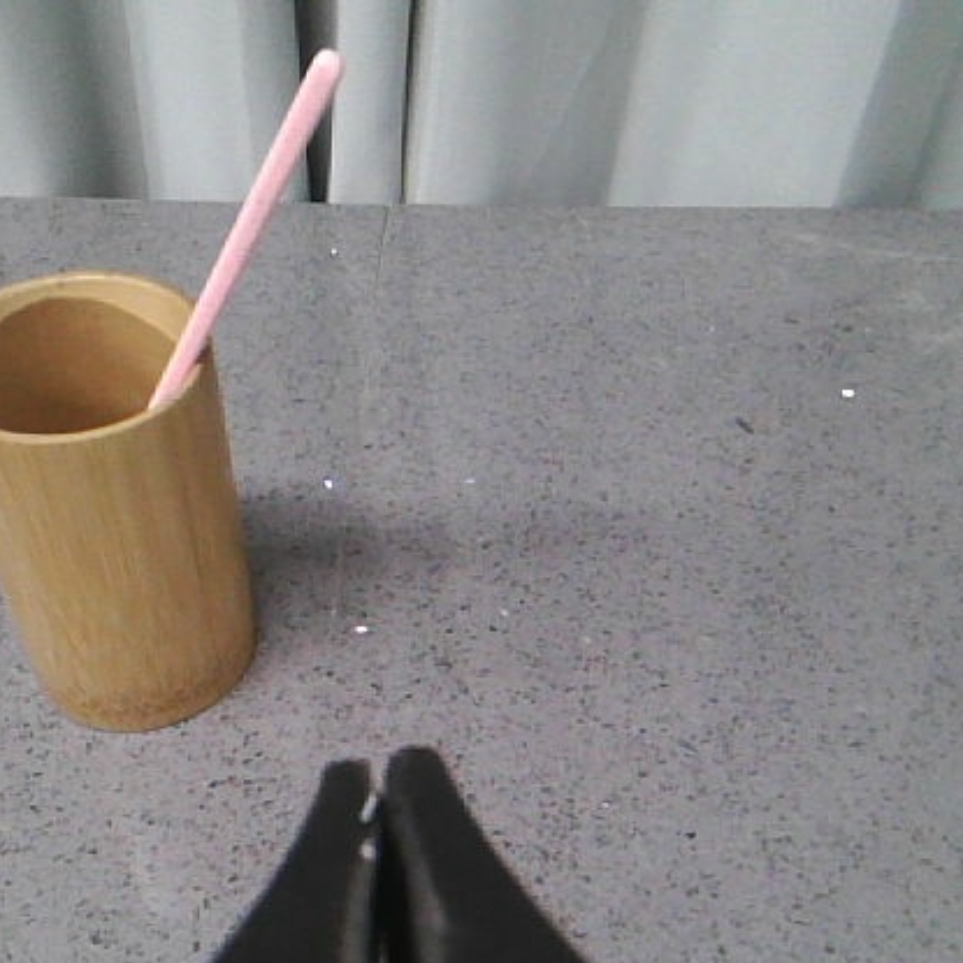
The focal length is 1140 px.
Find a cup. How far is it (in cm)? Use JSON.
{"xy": [100, 500], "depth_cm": 30.5}
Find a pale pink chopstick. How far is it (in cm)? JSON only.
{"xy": [314, 93], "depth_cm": 25.5}
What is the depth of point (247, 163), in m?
0.63
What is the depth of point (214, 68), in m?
0.60
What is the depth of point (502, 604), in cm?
42.2
